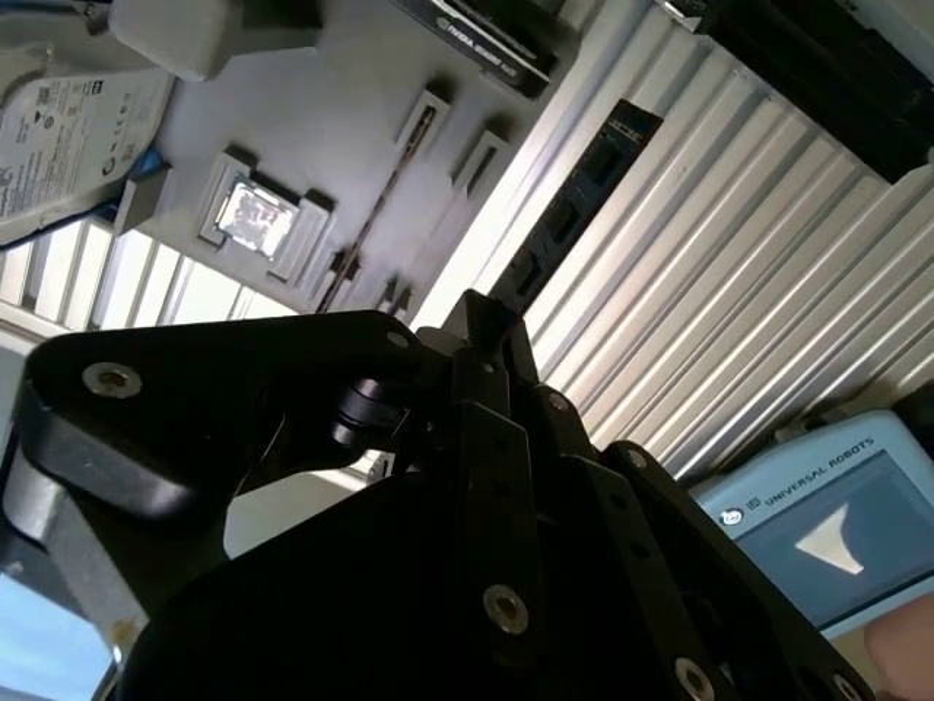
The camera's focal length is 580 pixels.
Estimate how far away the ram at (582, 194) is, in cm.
13.5
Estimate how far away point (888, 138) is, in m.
0.18
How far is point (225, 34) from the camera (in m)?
0.17
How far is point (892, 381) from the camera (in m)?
0.40
